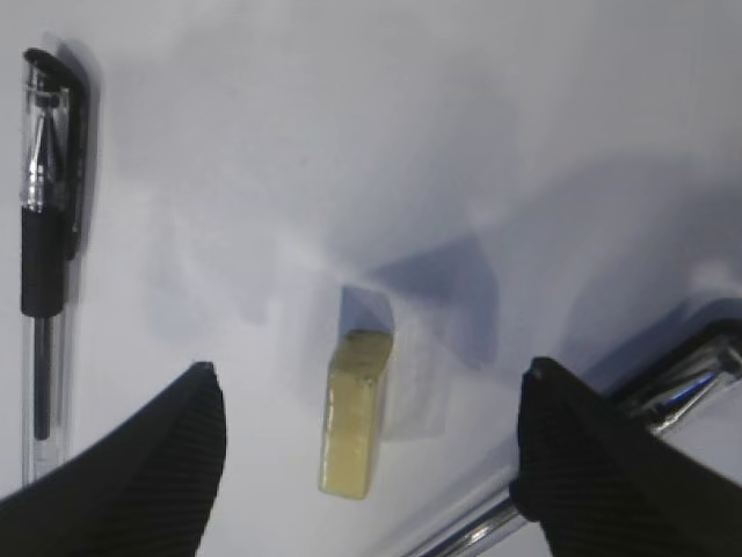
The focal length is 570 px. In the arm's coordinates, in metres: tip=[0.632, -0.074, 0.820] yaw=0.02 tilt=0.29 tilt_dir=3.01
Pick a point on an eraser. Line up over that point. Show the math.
Eraser: at (351, 424)
Where the gripper would land: (371, 368)
Offset right in the image ≈ -0.003 m
Offset up in the image ≈ -0.013 m
Image right, in the arm's axes = (cos(yaw), sin(yaw)) = (cos(0.02), sin(0.02)) = (1.000, 0.020)
Image up, in the arm's axes = (-sin(yaw), cos(yaw)) = (-0.020, 1.000)
Move = offset right × image right + offset up × image up = -0.003 × (1.000, 0.020) + (-0.013) × (-0.020, 1.000) = (-0.003, -0.013) m
Goal = tip + move = (0.632, -0.074) + (-0.003, -0.013) = (0.629, -0.087) m
Distance to move = √((-0.003)² + (-0.013)²) = 0.013 m
Lined up before moving (within 0.02 m)? 0.013 < 0.02, so yes
